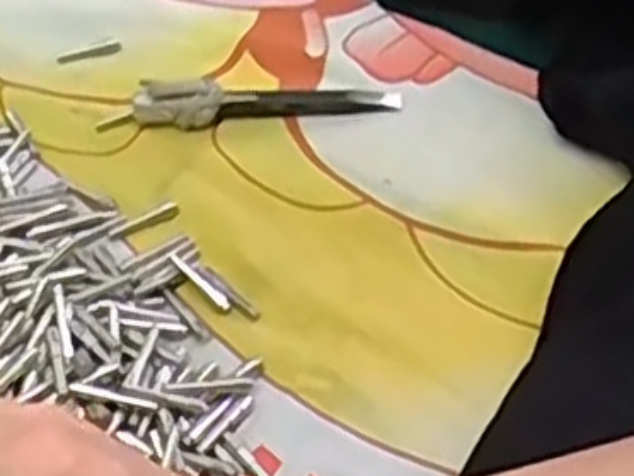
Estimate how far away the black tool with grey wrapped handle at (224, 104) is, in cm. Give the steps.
Edges: (130, 103), (402, 103)
Real size: about 11.2 cm
Size in pixels = 402 - 130 = 272 px
Focal length: about 1100 px
Depth = focal length * real size / size in pixels = 1100 * 11.2 / 272 = 45.3 cm
